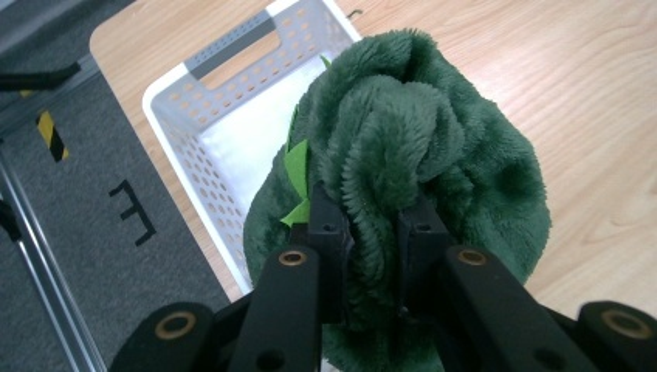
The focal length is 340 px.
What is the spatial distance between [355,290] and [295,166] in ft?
0.150

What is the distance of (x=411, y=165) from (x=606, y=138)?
12.12 inches

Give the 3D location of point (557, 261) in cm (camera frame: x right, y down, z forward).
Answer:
(19.0, 6.2, 27.7)

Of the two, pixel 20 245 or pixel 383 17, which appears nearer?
pixel 383 17

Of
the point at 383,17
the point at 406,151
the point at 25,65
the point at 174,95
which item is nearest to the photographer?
the point at 406,151

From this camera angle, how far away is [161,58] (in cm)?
36.0

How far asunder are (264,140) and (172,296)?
2.517ft

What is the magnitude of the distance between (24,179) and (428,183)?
4.360 feet

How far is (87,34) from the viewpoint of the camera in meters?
1.090

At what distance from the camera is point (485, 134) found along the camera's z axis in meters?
0.101

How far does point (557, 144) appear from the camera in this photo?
295mm

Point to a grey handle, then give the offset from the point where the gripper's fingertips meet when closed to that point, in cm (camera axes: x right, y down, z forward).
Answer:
(233, 42), offset (-8.6, -12.2, 15.4)

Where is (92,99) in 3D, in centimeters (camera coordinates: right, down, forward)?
(-74.1, -27.0, 104.4)

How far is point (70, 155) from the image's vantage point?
1018 millimetres

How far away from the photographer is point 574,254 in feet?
0.908

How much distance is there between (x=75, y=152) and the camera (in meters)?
1.018

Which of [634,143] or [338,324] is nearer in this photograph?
[338,324]

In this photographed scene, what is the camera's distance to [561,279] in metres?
0.274

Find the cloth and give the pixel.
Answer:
[419,155]
